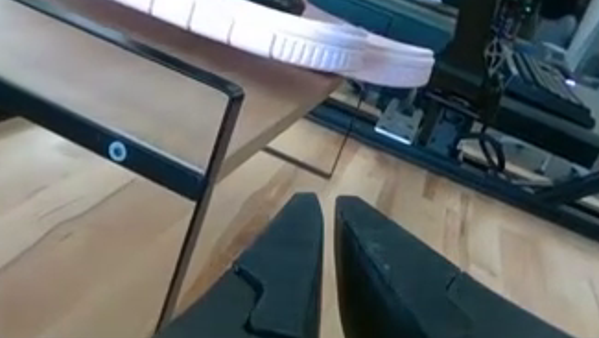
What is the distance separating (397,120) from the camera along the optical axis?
781 mm

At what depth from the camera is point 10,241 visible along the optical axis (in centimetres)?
36.7

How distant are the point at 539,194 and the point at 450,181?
4.14 inches

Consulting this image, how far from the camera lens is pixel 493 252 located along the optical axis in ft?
1.889

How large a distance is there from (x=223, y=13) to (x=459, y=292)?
0.248m

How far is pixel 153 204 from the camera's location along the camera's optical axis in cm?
45.5

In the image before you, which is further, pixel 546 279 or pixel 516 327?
pixel 546 279

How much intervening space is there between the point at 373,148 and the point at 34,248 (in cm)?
44.7

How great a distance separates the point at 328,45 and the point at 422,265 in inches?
9.11

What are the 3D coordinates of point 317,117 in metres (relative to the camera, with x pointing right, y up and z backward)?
(0.023, 0.067, -0.768)

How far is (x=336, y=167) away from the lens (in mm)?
638

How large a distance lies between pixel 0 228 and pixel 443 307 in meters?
0.372

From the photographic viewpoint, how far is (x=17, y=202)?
1.322 feet

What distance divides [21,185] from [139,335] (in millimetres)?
163

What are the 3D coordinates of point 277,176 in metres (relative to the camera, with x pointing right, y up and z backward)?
(-0.022, -0.006, -0.572)

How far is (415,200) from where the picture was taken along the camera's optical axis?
2.050ft

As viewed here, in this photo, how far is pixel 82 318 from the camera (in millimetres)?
330

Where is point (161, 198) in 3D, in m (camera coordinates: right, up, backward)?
(-0.108, -0.022, -0.465)

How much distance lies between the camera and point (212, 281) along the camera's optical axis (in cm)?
39.5
